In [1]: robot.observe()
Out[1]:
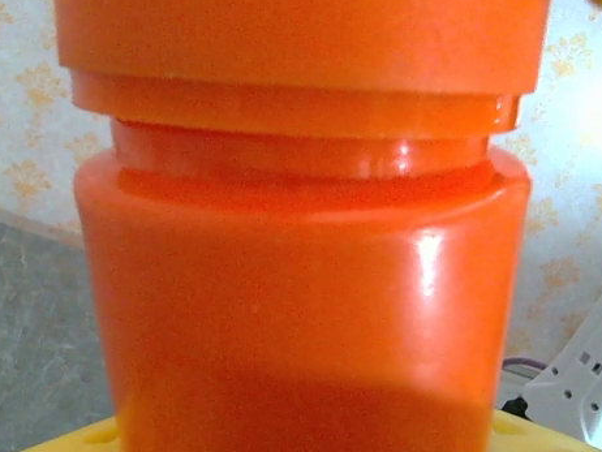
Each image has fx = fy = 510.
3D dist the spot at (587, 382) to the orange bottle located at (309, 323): 370 mm.
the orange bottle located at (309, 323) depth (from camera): 48 mm.
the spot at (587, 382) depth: 346 mm.
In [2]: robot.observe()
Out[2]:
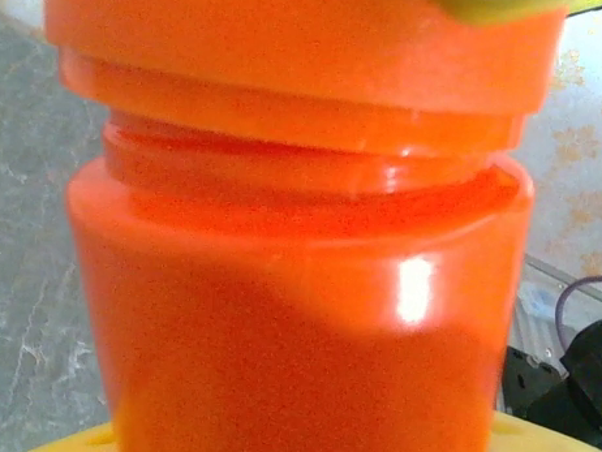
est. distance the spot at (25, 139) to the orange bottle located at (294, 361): 490 mm.
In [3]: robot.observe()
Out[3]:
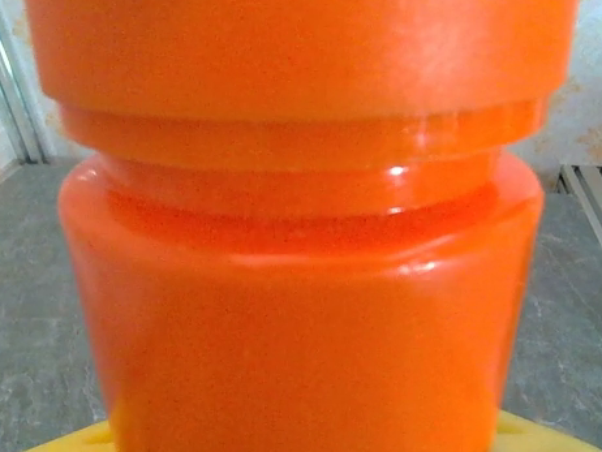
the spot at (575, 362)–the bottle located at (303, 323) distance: 410 mm.
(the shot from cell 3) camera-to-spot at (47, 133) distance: 743 mm.
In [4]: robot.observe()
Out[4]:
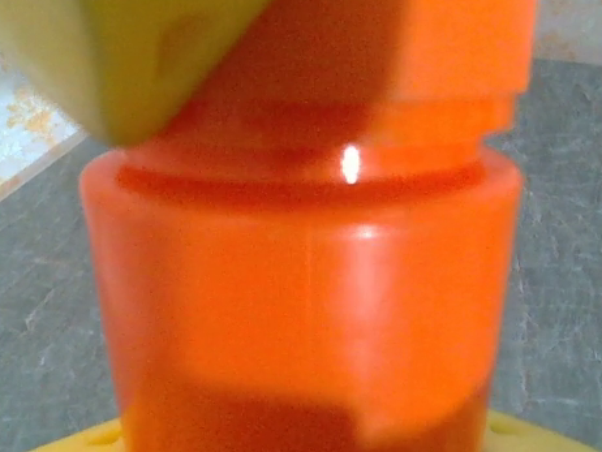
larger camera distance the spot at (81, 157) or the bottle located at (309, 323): The spot at (81, 157).
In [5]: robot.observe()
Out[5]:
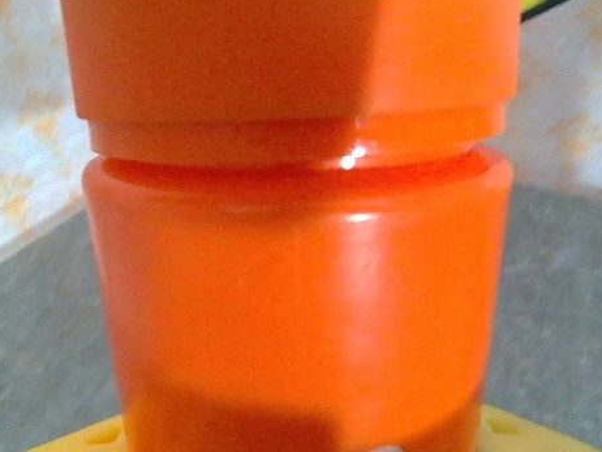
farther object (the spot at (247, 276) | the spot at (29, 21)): The spot at (29, 21).
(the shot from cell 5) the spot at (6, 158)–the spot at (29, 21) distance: 140 mm.
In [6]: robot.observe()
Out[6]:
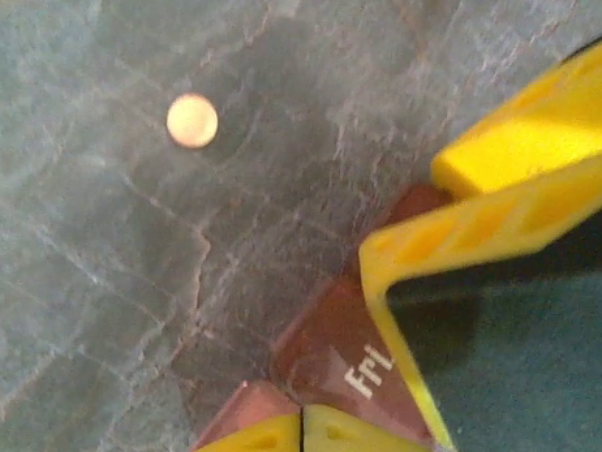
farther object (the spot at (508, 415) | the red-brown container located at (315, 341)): The red-brown container located at (315, 341).
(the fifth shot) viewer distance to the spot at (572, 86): 544 mm.
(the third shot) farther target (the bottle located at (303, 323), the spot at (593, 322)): The spot at (593, 322).
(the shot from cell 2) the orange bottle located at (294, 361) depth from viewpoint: 48 mm.
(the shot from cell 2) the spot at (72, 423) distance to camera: 293 mm.
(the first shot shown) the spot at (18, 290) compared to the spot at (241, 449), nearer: The spot at (241, 449).
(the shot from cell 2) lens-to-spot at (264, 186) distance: 48 mm.
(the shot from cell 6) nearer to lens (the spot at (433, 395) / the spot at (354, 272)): The spot at (433, 395).
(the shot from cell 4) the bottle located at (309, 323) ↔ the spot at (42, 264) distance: 416 mm.
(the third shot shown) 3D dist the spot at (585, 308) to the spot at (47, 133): 714 mm.
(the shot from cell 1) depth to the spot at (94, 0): 47 mm.
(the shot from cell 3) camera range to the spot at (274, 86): 42 mm.
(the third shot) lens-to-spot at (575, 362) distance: 385 mm.
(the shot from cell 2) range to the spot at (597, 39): 550 mm.
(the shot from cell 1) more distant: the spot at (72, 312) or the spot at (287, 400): The spot at (72, 312).
